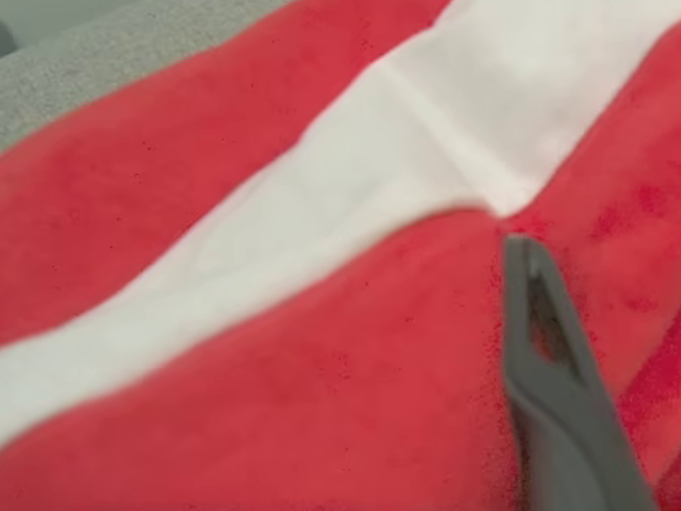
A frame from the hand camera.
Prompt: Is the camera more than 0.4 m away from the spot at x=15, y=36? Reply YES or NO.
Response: YES

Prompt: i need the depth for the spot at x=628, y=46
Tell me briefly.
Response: Measured from the camera, the spot at x=628, y=46 is 0.110 m away.

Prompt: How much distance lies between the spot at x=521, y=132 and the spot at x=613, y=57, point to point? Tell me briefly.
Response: The spot at x=613, y=57 lies at a distance from the spot at x=521, y=132 of about 0.018 m.

